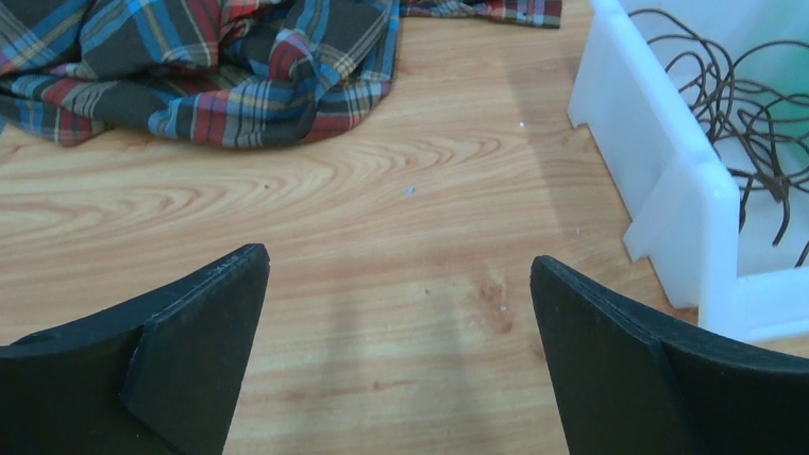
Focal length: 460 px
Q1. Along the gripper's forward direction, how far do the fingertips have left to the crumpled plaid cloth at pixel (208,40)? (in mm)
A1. 179 millimeters

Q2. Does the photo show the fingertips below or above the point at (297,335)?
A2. Above

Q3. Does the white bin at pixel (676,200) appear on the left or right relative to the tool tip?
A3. Right

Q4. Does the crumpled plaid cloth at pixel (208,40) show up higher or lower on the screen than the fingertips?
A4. Higher

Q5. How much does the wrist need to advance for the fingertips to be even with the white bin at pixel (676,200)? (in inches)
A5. 1.5 inches

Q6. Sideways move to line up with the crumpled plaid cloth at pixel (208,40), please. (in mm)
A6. 124 millimeters left

